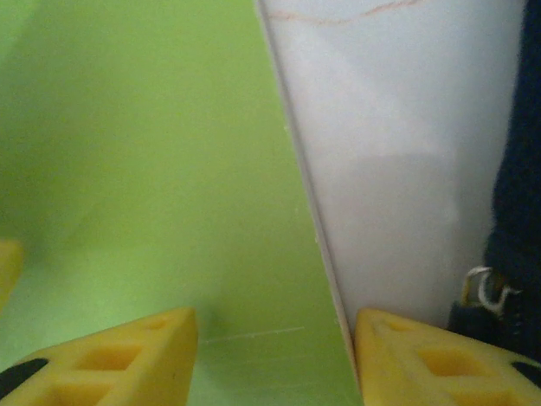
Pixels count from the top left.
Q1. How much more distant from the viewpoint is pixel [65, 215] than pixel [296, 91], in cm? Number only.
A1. 2

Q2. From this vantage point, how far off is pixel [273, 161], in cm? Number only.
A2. 10

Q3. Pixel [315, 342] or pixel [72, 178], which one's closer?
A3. pixel [315, 342]

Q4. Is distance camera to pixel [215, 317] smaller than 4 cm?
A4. No.

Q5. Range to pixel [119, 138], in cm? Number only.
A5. 11

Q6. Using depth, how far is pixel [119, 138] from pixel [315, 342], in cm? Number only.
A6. 9

